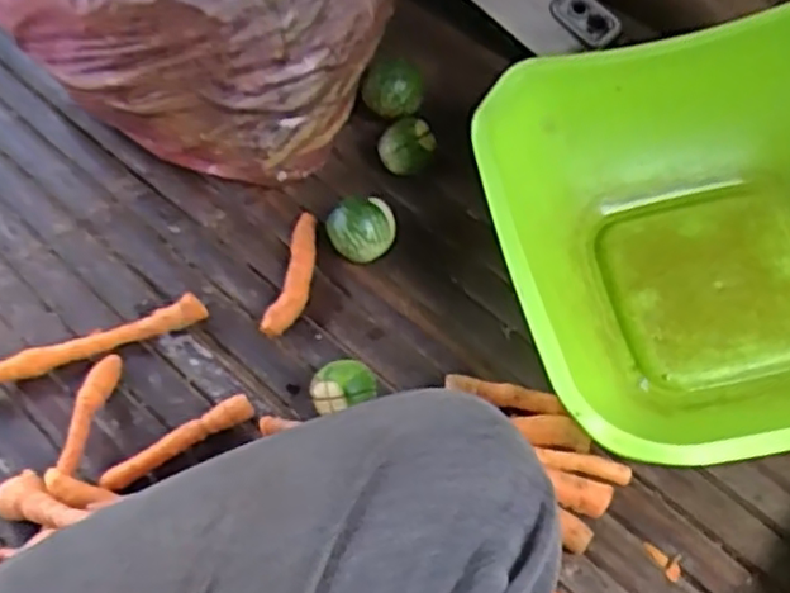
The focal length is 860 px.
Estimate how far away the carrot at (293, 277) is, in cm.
58.4
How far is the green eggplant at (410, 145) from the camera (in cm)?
61.5
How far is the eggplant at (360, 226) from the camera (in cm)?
58.3
